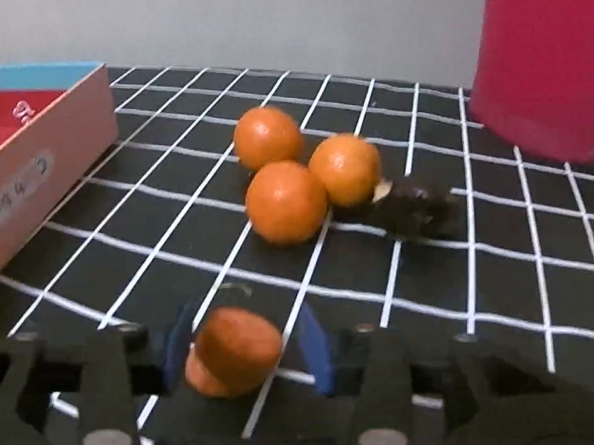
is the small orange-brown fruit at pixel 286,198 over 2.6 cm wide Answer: Yes
